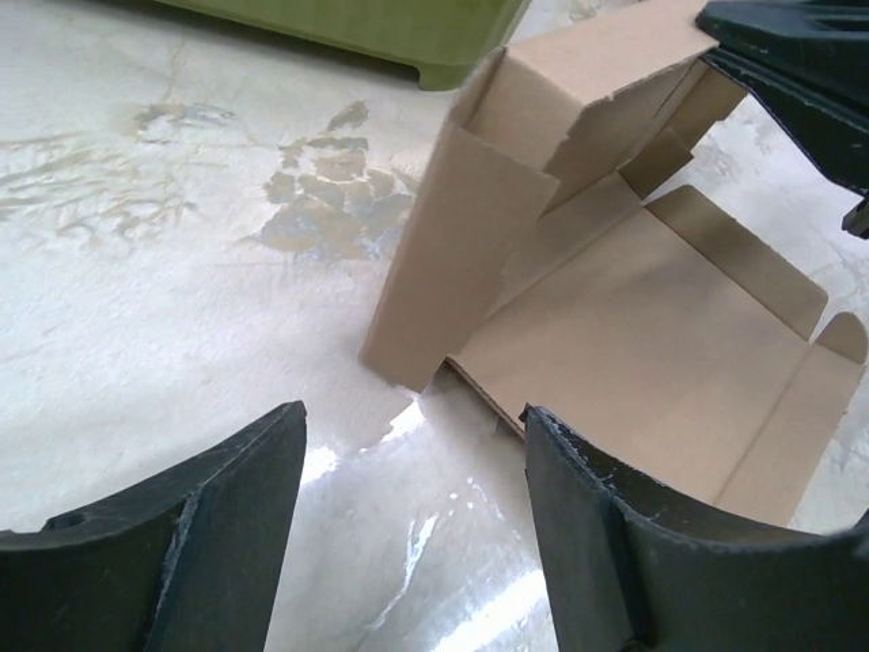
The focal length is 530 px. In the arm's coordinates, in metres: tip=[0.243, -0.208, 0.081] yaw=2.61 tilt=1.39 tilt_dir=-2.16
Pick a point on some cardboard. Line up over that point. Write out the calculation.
Cardboard: pixel (595, 304)
Going straight down, the gripper lands at: (366, 481)
Gap right in the picture ~ 0.118 m
Gap up in the picture ~ 0.104 m
Picture right, in the arm's axes = (cos(yaw), sin(yaw)) = (cos(2.61), sin(2.61)) = (-0.862, 0.507)
Picture up, in the arm's axes = (-sin(yaw), cos(yaw)) = (-0.507, -0.862)
Move = gap right * picture right + gap up * picture up = 0.118 * (-0.862, 0.507) + 0.104 * (-0.507, -0.862) = (-0.154, -0.030) m
New position = tip + move = (0.243, -0.208) + (-0.154, -0.030) = (0.089, -0.238) m
Distance to move = sqrt((-0.154)**2 + (-0.030)**2) = 0.157 m
Lined up before the move (within 0.02 m)? 0.157 >= 0.02, so no
